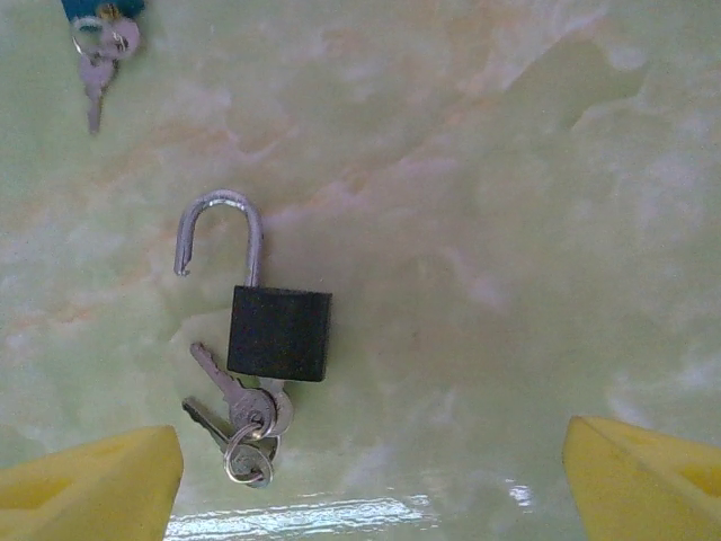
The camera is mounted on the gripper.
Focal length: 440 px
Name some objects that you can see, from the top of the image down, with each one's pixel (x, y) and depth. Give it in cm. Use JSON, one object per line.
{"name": "metal key ring", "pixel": [79, 24], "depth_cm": 14.8}
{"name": "silver key", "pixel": [119, 38], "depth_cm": 15.2}
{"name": "silver key", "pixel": [96, 73], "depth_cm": 15.4}
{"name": "black padlock", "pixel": [276, 334], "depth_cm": 13.8}
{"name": "silver key", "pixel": [274, 387], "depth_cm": 14.7}
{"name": "silver key", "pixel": [247, 406], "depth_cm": 14.7}
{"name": "metal key ring", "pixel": [236, 441], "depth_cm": 14.6}
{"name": "silver key", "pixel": [248, 464], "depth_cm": 14.7}

